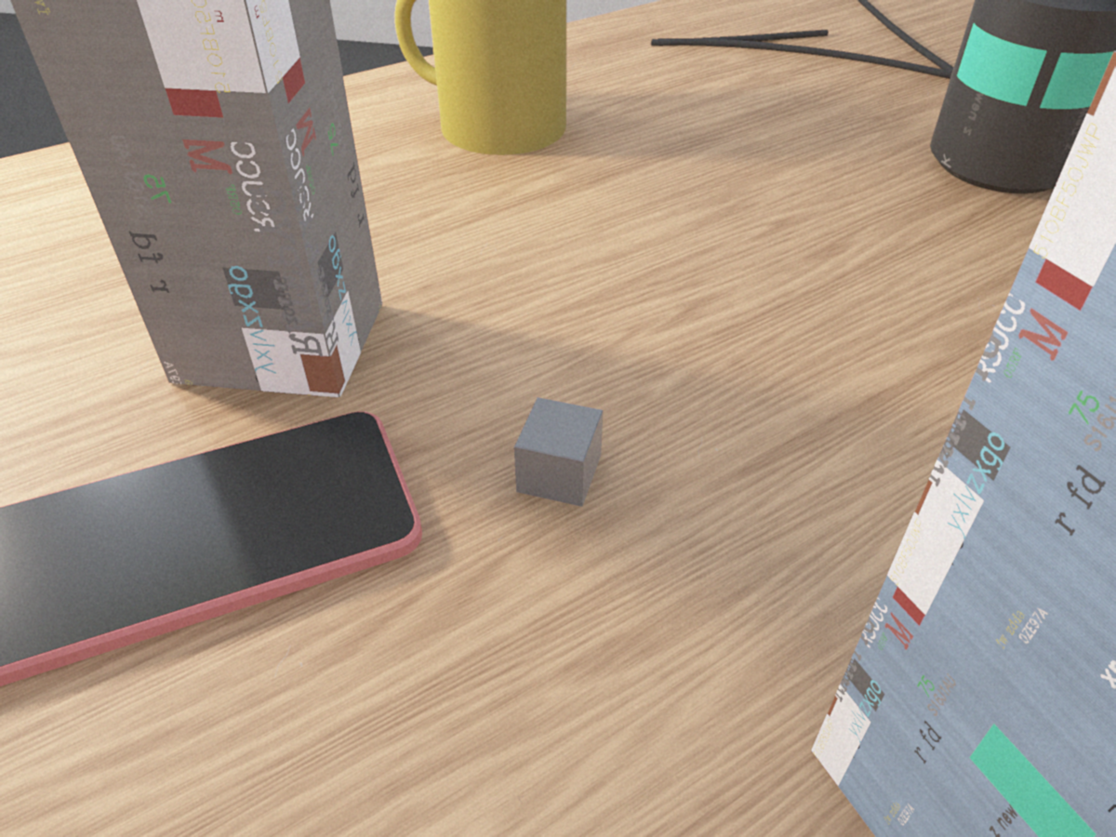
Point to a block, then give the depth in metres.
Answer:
(558, 451), 0.304 metres

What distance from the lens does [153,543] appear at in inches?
11.65

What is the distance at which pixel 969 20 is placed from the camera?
461 mm

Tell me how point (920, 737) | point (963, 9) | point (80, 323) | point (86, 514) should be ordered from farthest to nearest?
point (963, 9) → point (80, 323) → point (86, 514) → point (920, 737)

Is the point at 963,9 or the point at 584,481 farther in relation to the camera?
the point at 963,9

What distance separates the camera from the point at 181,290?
331 millimetres

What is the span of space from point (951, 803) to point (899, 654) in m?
0.036

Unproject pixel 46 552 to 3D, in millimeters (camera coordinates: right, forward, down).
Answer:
(-173, 293, 45)

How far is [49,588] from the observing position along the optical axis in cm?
28.3

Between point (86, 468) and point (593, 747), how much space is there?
0.725 ft

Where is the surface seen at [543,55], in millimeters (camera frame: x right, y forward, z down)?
(-8, 486, -203)

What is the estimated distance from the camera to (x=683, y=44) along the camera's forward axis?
0.638 metres

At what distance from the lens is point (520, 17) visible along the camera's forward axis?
0.465 meters

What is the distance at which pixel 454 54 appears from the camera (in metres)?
0.484

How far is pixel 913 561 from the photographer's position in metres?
0.182

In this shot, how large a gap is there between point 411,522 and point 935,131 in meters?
0.393

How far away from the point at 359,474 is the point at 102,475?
101 millimetres

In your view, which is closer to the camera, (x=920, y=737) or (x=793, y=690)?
(x=920, y=737)
